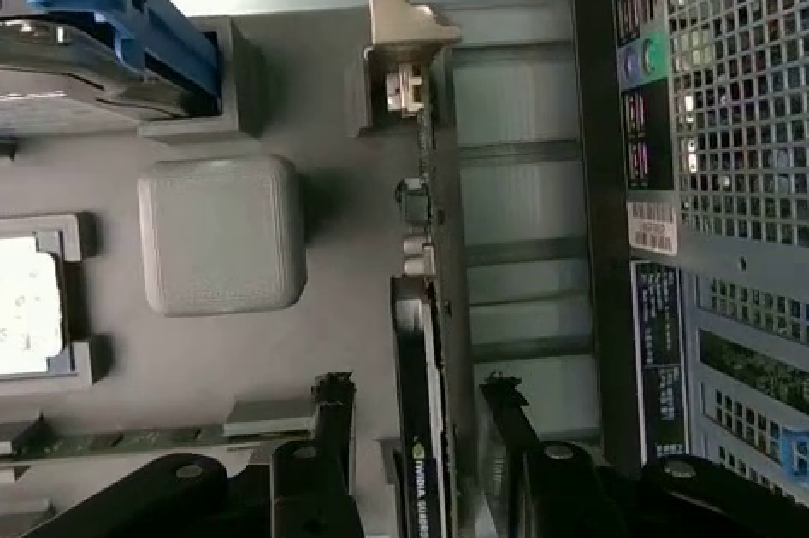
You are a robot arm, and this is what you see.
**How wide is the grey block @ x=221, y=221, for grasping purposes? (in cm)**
2.9cm.

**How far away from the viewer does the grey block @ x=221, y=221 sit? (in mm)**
122mm.

